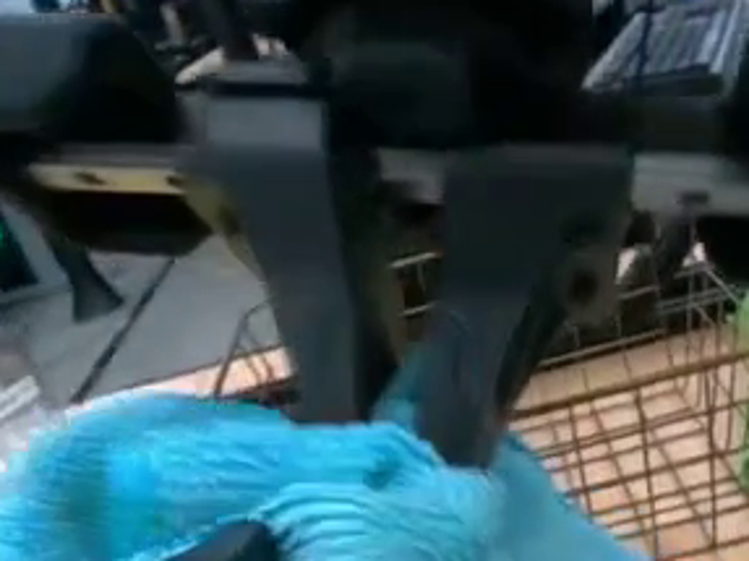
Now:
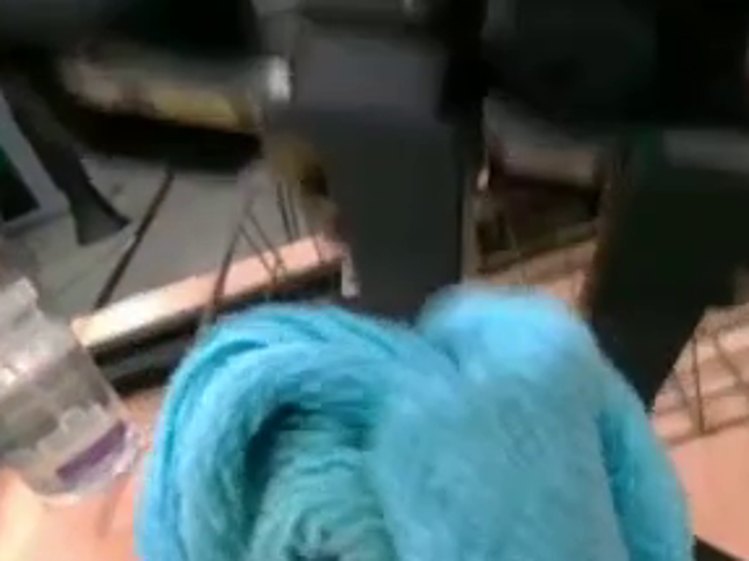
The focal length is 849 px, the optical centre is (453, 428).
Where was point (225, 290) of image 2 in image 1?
[223, 389]
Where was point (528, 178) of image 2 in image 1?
moved
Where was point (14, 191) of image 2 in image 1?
[16, 265]
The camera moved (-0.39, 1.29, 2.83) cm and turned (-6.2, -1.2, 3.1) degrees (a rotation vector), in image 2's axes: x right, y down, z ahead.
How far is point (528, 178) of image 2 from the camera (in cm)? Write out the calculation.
In image 1: it moved, so can't triangulate
Depth by eye ≈ 14.0 cm
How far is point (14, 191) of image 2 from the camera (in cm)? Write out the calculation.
In image 1: (16, 265)
Lens distortion: small
Corrected for the turn = (16, 265) rotated by (6.2, 1.2, -3.1) degrees = (17, 194)
Parallax in x = 17 - 14 = 3 px, too small to triangulate
Depth by eye ≈ 452.8 cm
